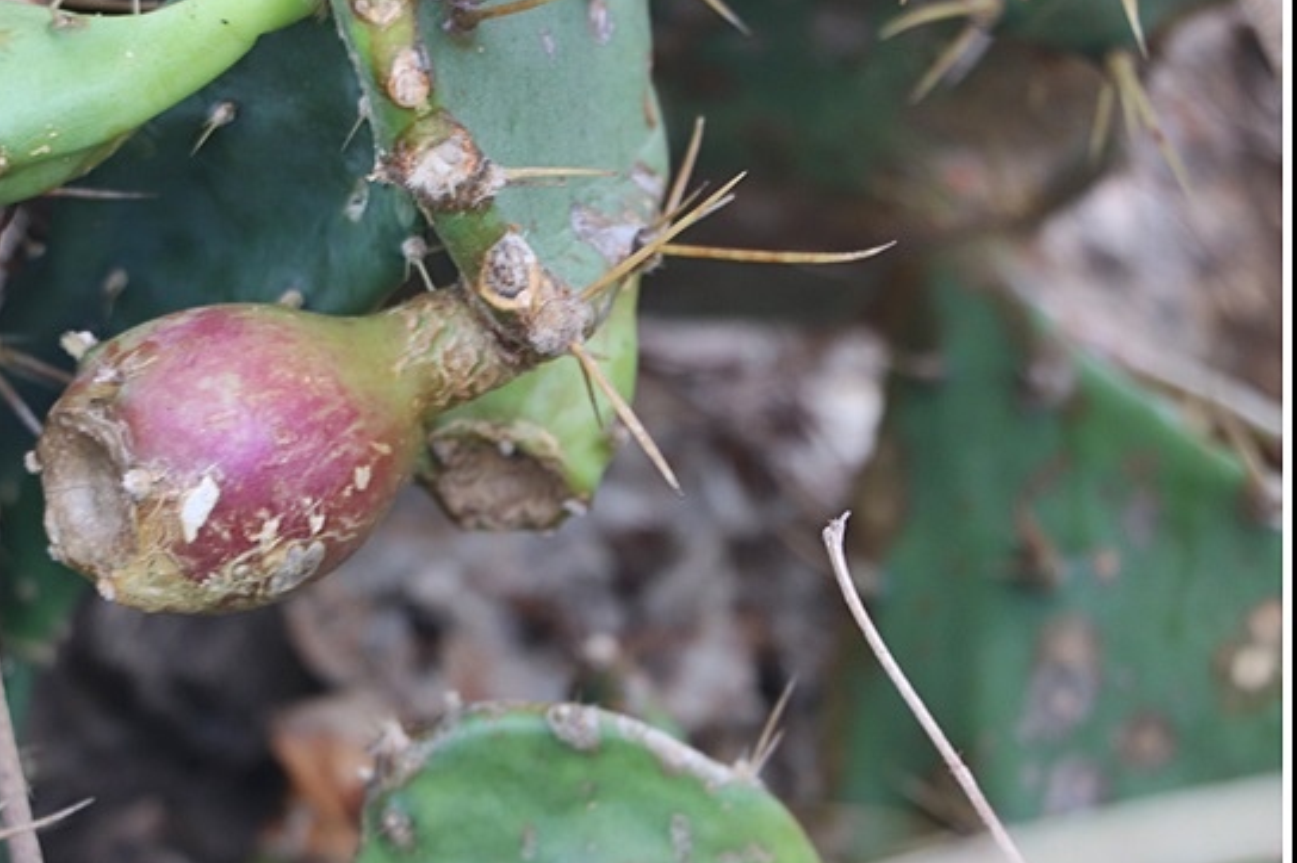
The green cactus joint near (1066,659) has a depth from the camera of 48.2 cm.
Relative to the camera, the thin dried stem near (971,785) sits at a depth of 33.3 cm.
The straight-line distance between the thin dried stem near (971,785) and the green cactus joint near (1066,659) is 15.8 cm.
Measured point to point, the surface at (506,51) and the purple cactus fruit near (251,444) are 6.7 cm apart.
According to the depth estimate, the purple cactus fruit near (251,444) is 32.1 cm from the camera.
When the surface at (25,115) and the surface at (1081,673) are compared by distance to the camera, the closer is the surface at (25,115).
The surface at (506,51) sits 35.3 cm from the camera.
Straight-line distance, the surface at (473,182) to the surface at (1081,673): 21.3 cm.
